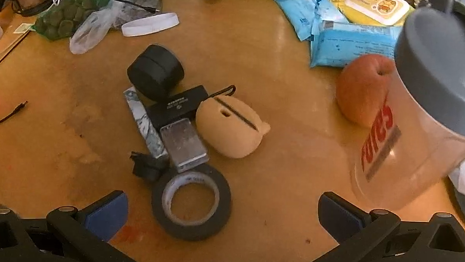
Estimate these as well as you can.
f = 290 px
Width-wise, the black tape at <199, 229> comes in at 7.3 cm.
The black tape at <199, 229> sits 23.8 cm from the camera.
